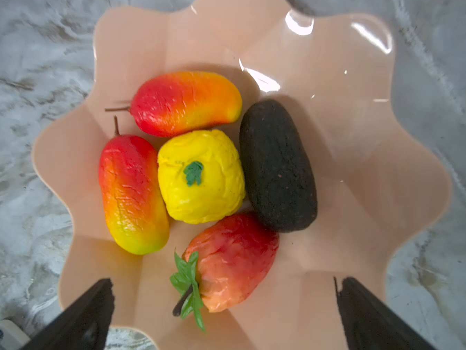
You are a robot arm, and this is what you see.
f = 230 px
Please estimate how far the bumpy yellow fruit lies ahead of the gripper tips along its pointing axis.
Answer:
Roughly 6.3 cm
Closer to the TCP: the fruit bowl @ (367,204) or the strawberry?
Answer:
The strawberry
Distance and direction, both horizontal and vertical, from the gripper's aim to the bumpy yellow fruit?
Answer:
1.8 cm to the left; 1.3 cm up
